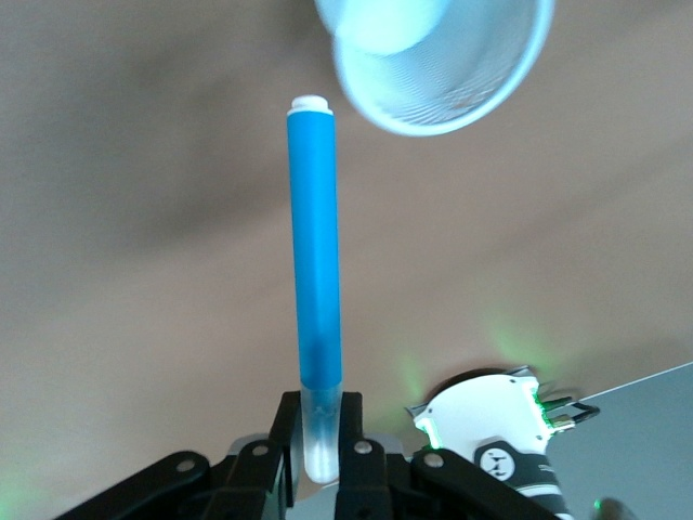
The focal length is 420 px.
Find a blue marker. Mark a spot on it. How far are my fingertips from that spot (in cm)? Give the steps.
Where the fingertips would meet: at (321, 414), depth ≈ 16.4 cm
Blue marker: at (315, 271), depth ≈ 13.2 cm
Ahead = object depth - fingertip depth = 13.2 - 16.4 = -3.2 cm
Right of the fingertips ≈ 0.0 cm
Down from the fingertips ≈ -5.7 cm
Total distance = √(ahead² + right² + down²) = √((-3.2)² + 0.0² + (-5.7)²) = 6.5 cm
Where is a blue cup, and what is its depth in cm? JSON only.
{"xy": [439, 65], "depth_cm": 23.7}
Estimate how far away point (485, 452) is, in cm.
51.7
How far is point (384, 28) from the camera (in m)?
0.250
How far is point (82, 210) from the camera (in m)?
0.305
